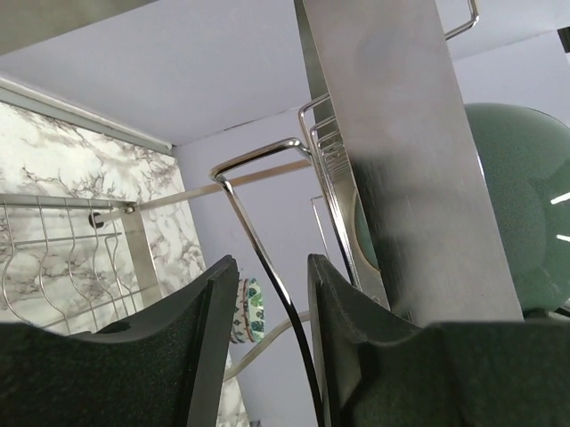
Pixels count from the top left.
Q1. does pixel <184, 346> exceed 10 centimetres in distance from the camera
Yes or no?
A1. no

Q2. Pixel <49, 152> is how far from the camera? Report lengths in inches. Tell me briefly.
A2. The distance between the lens and pixel <49, 152> is 17.7 inches.

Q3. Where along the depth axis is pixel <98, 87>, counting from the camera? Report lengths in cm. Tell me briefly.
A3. From the viewpoint of this photo, pixel <98, 87> is 51.1 centimetres away.

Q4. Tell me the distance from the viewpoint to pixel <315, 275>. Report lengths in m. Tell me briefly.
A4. Looking through the camera, pixel <315, 275> is about 0.117 metres away.

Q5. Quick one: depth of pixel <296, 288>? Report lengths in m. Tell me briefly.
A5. From the viewpoint of this photo, pixel <296, 288> is 0.873 metres away.

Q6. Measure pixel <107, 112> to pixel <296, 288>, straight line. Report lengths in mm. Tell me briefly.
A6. As the crow flies, pixel <107, 112> to pixel <296, 288> is 561 millimetres.

